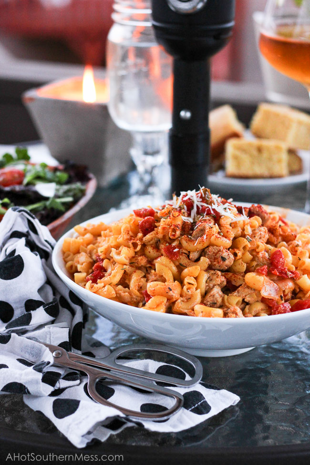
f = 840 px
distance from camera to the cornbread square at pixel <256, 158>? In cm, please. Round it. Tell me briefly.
That's 106 cm.

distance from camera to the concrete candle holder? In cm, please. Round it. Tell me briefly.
That's 105 cm.

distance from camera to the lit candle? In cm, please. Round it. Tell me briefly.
That's 115 cm.

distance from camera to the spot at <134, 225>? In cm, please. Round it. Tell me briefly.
That's 76 cm.

